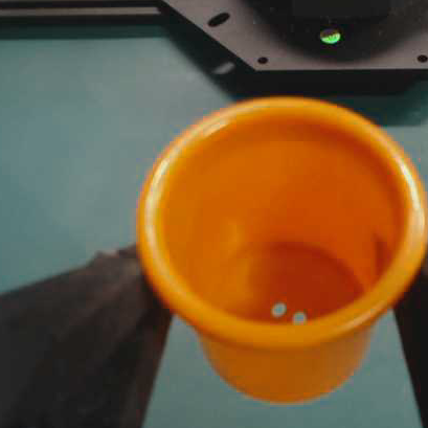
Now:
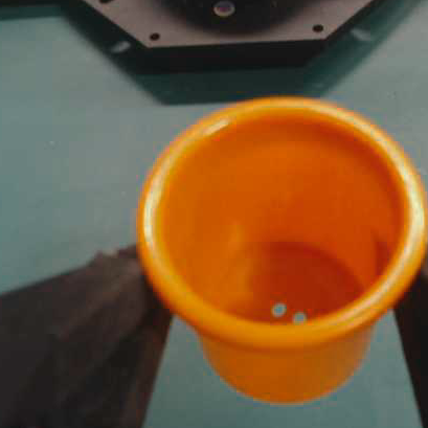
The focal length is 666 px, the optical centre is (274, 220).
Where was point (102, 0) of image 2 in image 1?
[210, 24]
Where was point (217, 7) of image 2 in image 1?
[323, 34]
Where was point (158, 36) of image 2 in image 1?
[266, 60]
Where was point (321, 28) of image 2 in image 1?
[426, 59]
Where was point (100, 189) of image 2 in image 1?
hidden
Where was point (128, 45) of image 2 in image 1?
[232, 67]
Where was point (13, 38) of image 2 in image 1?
[120, 55]
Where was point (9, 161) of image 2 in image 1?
[119, 173]
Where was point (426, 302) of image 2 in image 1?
on the gripper
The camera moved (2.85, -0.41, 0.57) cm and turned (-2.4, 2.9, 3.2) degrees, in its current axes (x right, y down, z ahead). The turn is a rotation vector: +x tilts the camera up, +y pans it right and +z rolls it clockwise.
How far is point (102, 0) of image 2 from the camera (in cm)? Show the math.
Same point in image 1: (210, 24)
Lens distortion: small
Corrected for the turn = (210, 24) rotated by (2.4, -2.9, -3.2) degrees = (163, -3)
Shift in x = 163 - 102 = 61 px
Pixels from centre = 163 - 274 = -111 px
Depth = (focal length * move right - pixels from centre * move ahead) / shift = (666 * 2.85 - (-111) * 0.57) / 61 = (1898.1 - (-63.27)) / 61 = 1961.37 / 61 = 32.2 cm
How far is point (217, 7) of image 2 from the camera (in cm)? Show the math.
Same point in image 1: (323, 34)
Lens distortion: small
Corrected for the turn = (323, 34) rotated by (2.4, -2.9, -3.2) degrees = (278, 2)
Shift in x = 278 - 217 = 61 px
Pixels from centre = 278 - 274 = 4 px
Depth = (focal length * move right - pixels from centre * move ahead) / shift = (666 * 2.85 - 4 * 0.57) / 61 = (1898.1 - 2.28) / 61 = 1895.82 / 61 = 31.1 cm
